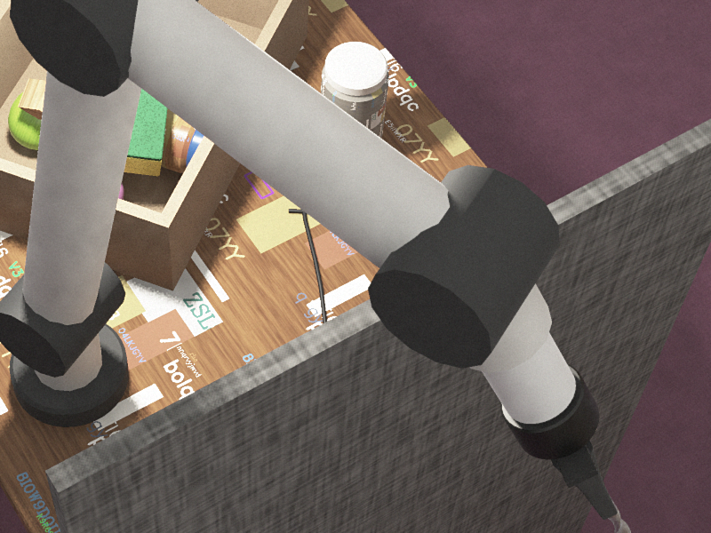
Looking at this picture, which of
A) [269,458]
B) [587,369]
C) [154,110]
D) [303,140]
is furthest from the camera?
[154,110]

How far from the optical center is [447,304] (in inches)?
37.24

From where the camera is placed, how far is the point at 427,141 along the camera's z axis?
1.78 meters

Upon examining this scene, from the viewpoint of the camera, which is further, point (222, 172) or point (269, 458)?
point (222, 172)

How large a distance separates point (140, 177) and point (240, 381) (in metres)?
0.65

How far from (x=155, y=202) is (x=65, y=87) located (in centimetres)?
62.9

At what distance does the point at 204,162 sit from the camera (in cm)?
159.7

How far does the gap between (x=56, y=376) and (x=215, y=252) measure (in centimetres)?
28.2

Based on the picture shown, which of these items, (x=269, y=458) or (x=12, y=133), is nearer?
(x=269, y=458)

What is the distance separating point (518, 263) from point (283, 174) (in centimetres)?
16.3

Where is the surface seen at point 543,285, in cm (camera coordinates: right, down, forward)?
(16.0, 1.6, 129.5)

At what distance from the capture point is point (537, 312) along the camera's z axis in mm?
1008

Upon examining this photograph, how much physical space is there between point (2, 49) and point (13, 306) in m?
0.42

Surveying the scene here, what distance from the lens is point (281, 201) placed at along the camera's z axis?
172.0 cm

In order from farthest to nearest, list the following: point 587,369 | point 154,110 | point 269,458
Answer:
point 154,110 > point 587,369 > point 269,458

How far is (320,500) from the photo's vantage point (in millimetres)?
1374

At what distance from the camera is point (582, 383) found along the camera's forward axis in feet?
3.54

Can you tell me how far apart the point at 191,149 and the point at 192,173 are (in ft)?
0.32

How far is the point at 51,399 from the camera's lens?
1525 millimetres

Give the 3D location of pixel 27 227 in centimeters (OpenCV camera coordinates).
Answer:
(-35.6, -4.2, 164.9)

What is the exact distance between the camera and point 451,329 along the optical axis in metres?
0.96

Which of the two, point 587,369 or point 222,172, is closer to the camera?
point 587,369

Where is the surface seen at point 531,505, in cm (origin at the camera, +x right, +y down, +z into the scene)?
(20.8, 28.2, 179.2)
